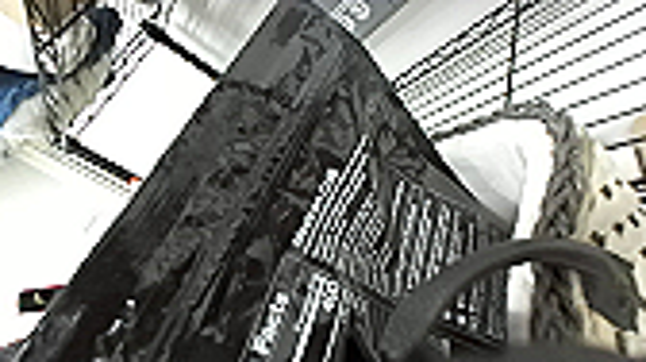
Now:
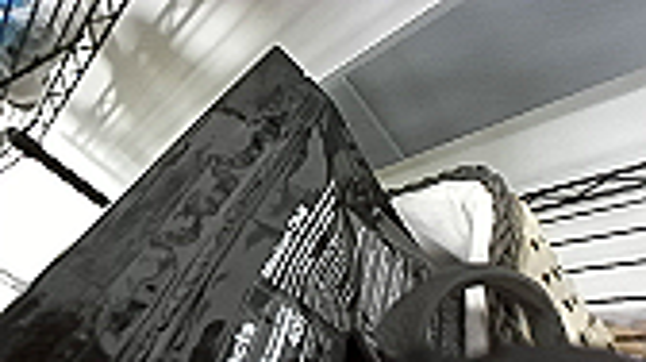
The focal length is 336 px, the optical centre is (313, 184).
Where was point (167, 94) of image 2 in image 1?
out of view
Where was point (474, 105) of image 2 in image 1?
out of view
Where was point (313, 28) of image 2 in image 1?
out of view
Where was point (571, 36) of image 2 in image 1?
out of view
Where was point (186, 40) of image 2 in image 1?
out of view
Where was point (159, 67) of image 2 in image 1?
out of view
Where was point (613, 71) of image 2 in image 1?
out of view
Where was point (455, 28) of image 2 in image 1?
out of view
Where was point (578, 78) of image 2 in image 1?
out of view
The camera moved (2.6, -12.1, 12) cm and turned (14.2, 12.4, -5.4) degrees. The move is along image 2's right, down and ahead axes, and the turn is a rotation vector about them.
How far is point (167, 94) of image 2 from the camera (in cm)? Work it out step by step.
Match in image 1: out of view, so can't triangulate
Depth ≈ 49.2 cm
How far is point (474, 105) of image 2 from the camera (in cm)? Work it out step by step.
Match in image 1: out of view, so can't triangulate
Depth ≈ 31.3 cm
